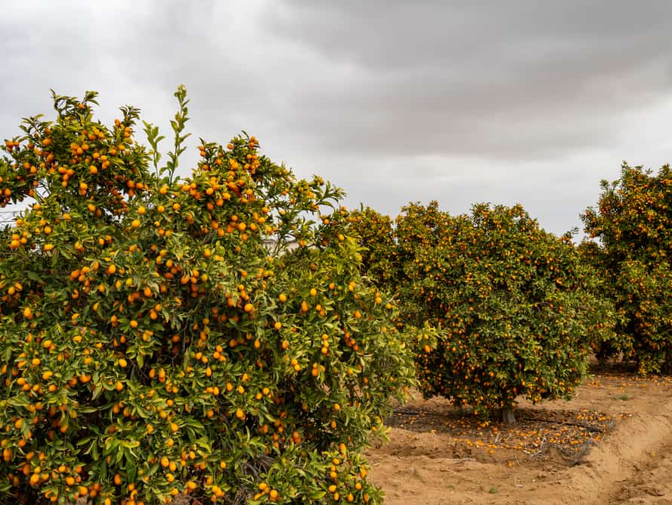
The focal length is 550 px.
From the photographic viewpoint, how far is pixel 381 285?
14784mm

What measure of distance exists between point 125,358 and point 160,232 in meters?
0.84

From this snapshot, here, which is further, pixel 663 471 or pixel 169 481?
pixel 663 471

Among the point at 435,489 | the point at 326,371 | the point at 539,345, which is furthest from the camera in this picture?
the point at 539,345

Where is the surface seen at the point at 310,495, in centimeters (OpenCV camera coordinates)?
(-18, 166, 375)

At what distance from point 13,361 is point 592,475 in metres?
7.08

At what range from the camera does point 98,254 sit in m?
3.48

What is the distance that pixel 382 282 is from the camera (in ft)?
48.4

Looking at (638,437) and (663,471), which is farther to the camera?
(638,437)

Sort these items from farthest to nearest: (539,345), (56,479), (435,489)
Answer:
(539,345), (435,489), (56,479)

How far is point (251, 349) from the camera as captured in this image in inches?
146

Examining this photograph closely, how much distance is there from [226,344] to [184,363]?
356mm

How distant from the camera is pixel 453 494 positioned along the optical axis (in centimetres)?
674

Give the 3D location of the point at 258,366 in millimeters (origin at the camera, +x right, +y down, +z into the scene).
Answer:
(-533, 781, 3736)

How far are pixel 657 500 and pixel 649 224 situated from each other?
985cm

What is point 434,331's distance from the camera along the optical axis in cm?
447

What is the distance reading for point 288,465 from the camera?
3675mm

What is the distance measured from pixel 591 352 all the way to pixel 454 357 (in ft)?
9.30

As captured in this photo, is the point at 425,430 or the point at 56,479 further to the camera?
the point at 425,430

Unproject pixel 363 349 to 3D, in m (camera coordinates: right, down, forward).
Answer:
(0.20, 0.69, 3.94)

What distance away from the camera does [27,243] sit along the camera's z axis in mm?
3455

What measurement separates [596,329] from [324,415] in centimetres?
713

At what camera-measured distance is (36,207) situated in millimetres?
3447
